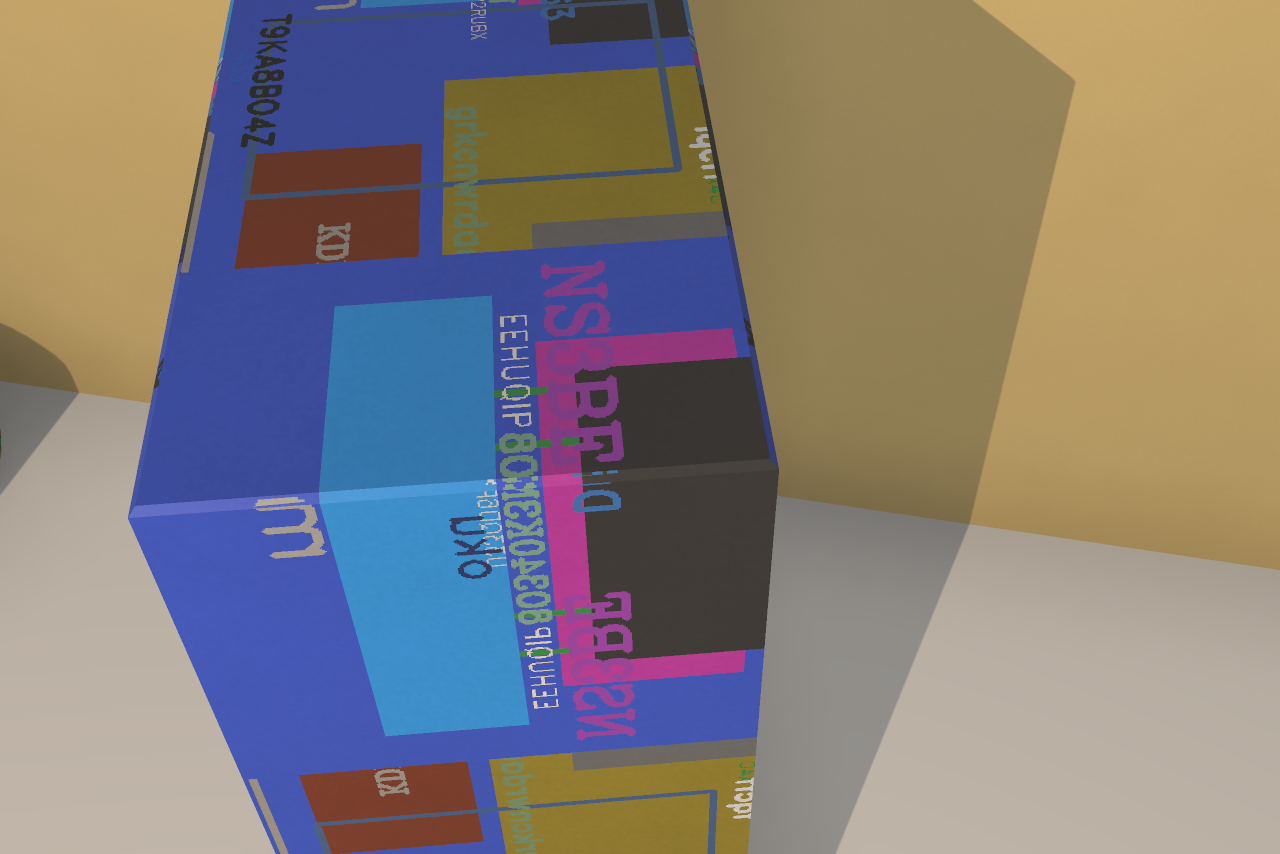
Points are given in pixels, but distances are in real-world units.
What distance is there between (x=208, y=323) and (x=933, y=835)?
0.767 ft

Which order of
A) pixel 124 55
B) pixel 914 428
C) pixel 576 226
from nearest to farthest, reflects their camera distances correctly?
pixel 576 226
pixel 124 55
pixel 914 428

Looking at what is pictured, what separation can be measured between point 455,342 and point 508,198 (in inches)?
0.96

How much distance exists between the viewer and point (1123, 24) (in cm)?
27.8

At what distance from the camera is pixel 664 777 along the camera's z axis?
18.6 cm

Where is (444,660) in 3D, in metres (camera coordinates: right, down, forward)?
(-0.022, 0.026, 0.162)

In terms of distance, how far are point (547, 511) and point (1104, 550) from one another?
27.7cm

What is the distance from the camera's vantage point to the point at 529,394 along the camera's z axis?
14.9 centimetres

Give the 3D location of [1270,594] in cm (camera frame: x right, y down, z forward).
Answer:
(16.3, 4.3, 37.6)

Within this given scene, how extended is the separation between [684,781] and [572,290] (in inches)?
2.66

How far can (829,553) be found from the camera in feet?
1.271

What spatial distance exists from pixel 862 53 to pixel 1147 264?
0.081m

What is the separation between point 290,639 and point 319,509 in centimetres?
2.2

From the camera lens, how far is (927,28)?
0.287 m

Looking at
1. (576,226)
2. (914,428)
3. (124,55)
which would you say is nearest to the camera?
(576,226)

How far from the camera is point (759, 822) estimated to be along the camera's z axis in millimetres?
335

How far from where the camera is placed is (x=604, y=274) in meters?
0.161

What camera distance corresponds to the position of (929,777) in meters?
0.342

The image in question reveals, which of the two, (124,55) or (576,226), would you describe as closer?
(576,226)

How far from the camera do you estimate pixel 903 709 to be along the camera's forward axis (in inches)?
13.97

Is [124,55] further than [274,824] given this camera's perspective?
Yes

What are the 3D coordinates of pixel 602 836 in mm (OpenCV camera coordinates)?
(-5, 55, 196)
